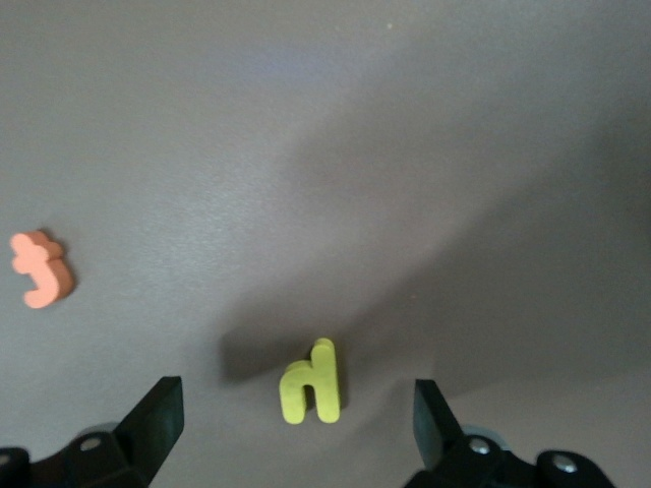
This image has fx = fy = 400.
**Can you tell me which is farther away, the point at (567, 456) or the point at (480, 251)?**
The point at (480, 251)

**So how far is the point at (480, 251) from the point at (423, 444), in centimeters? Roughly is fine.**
7 centimeters

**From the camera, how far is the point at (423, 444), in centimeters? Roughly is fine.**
13 centimeters

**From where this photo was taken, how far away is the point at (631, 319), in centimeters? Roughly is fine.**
15 centimeters

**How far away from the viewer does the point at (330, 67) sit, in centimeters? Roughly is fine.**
14 centimeters

